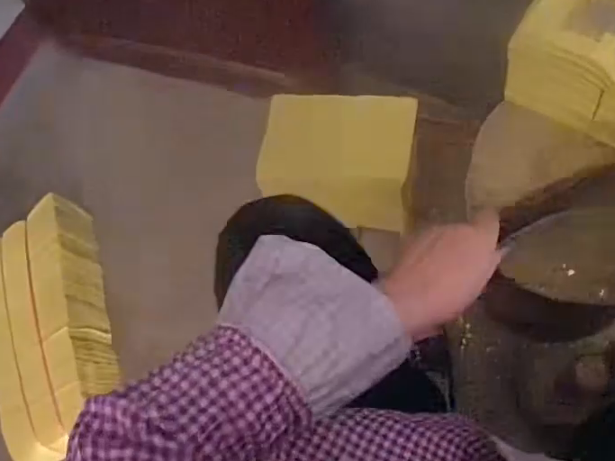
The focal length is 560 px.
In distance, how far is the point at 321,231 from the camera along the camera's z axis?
0.474m

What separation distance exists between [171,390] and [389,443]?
0.658ft

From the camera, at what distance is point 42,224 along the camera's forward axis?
0.945 m

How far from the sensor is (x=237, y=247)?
0.471 metres

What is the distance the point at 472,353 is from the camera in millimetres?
787

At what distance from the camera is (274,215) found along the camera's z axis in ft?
1.553

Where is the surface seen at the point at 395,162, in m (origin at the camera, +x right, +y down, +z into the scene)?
(0.120, -0.094, 0.762)

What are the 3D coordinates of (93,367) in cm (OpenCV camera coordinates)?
(-36.7, 21.2, 86.0)

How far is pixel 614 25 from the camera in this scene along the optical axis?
454mm

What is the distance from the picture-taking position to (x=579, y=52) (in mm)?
455

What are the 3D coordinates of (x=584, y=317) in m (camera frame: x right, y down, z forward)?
(0.404, 0.126, 0.738)

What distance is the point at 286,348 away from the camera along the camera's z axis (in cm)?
34.9

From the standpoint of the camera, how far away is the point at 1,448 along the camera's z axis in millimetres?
871
